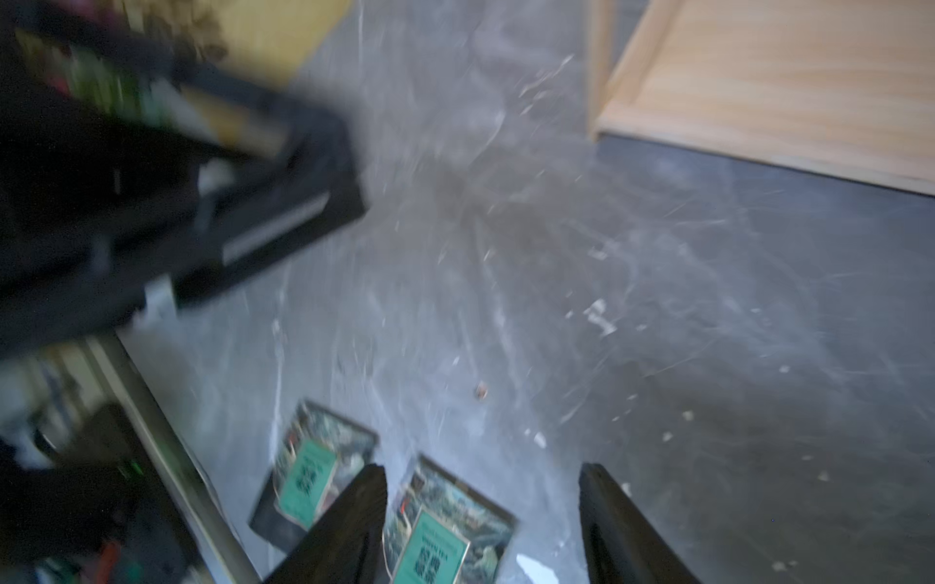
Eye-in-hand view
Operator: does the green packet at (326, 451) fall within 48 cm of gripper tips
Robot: yep
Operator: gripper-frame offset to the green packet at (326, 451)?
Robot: left 11.9 cm; down 12.9 cm; forward 11.4 cm
